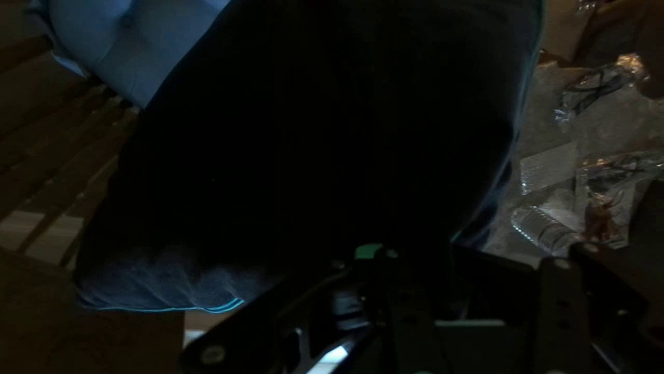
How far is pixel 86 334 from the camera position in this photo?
434mm

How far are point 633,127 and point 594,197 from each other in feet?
0.535

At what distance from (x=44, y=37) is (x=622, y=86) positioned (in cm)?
109.6

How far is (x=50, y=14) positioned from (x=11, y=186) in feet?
0.997

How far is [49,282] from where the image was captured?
0.455m

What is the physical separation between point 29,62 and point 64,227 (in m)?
0.329

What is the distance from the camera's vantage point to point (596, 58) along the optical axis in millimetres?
775

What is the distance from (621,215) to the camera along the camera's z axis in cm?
85.4

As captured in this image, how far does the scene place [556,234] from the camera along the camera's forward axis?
28.79 inches

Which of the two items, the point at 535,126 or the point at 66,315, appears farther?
the point at 535,126

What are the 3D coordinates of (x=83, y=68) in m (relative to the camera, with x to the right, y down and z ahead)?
(-0.452, -0.218, 0.688)

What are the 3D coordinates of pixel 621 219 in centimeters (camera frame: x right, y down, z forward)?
(64.5, 6.8, 85.7)

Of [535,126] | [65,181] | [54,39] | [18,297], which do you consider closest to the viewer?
[18,297]

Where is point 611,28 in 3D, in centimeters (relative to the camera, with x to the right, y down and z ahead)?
(56.2, -32.5, 77.2)

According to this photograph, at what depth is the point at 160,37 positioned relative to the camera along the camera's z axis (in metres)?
0.656

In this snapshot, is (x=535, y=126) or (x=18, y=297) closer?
(x=18, y=297)

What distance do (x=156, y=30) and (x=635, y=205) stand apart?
1047 millimetres

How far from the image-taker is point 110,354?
1.414ft

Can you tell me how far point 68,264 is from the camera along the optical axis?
19.12 inches

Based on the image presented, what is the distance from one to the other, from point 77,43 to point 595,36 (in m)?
0.977

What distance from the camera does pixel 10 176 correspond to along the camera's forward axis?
538 mm

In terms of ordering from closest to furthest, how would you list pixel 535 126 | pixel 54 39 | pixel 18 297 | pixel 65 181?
pixel 18 297
pixel 65 181
pixel 54 39
pixel 535 126

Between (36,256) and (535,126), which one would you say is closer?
(36,256)
